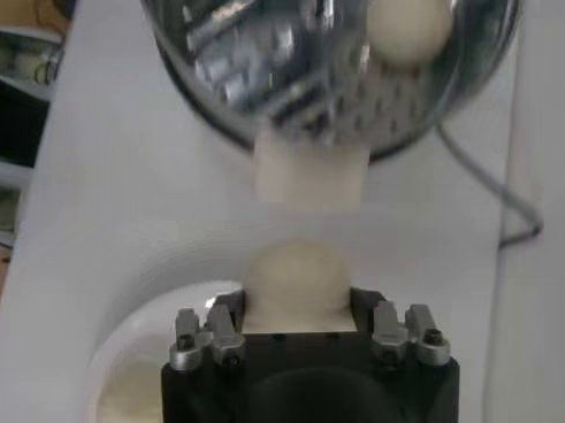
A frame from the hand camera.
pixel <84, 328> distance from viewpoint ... 44 cm.
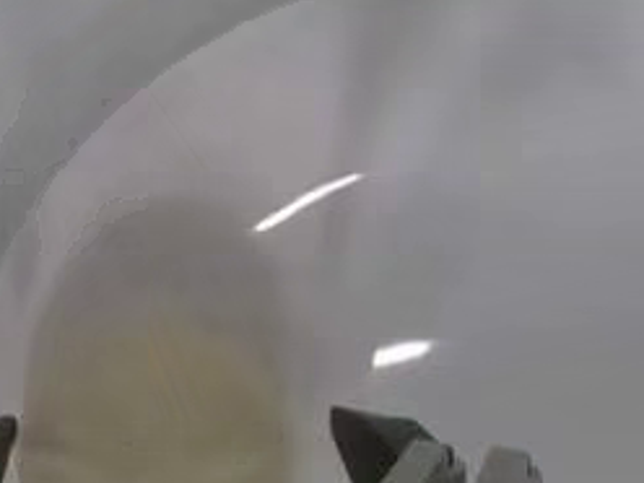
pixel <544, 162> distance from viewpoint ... 26 cm.
